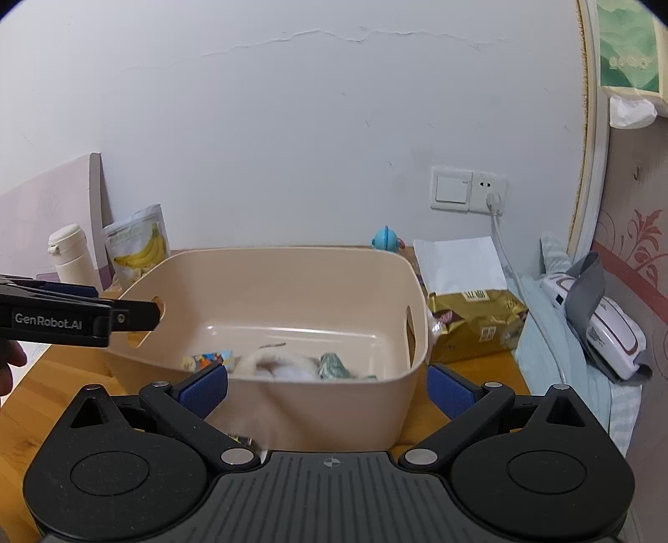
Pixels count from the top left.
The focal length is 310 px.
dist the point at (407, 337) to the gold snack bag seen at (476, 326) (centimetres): 8.7
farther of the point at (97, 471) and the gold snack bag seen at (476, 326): gold snack bag seen at (476, 326)
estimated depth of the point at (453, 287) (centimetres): 35.7
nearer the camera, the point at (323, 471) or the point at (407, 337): point at (323, 471)
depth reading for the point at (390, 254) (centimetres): 33.1
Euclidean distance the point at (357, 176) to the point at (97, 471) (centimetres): 60.8
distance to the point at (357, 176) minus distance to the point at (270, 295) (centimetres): 20.0
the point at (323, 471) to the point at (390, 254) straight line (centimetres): 29.5
